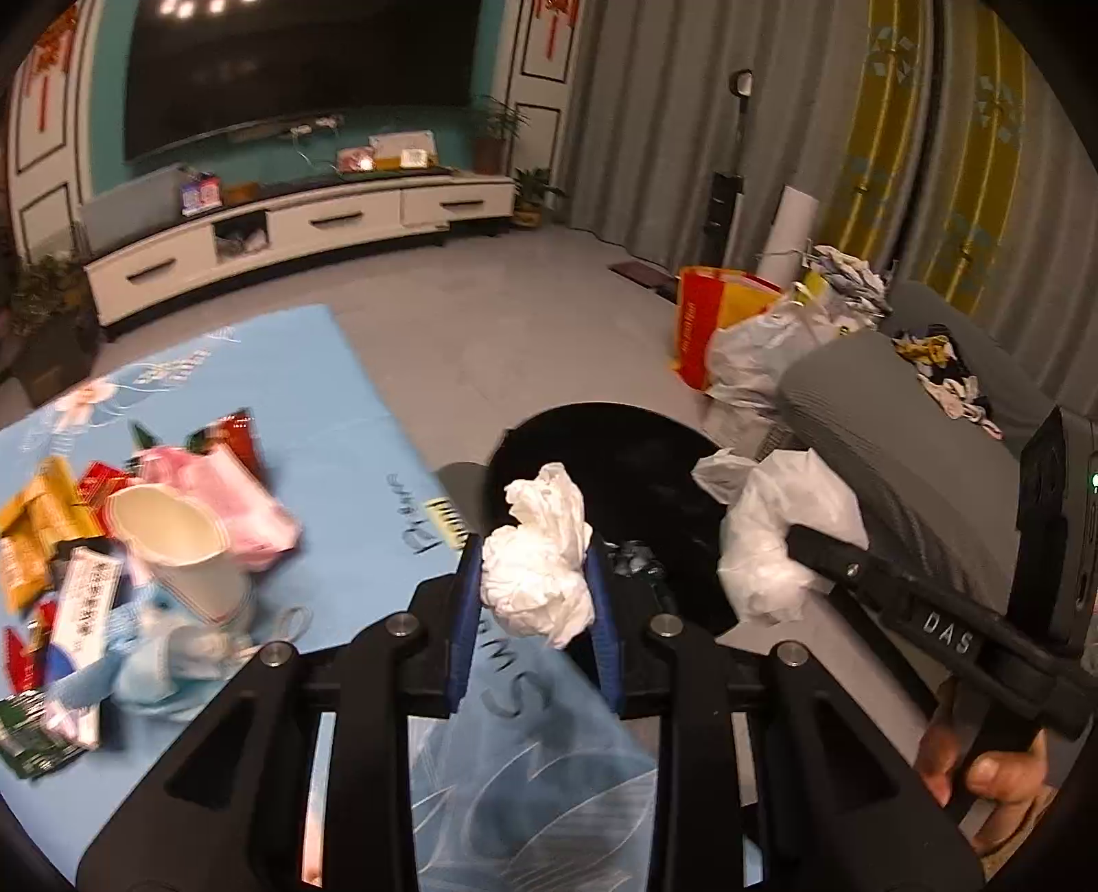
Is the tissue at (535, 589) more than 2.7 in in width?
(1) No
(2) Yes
1
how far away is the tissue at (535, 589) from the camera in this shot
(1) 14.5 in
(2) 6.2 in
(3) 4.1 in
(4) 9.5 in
3
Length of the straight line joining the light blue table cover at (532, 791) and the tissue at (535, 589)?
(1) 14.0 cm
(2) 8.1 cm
1
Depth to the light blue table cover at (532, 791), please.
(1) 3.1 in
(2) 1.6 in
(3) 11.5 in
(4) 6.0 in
4
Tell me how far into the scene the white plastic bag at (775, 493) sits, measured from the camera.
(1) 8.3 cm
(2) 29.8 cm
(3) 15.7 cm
3
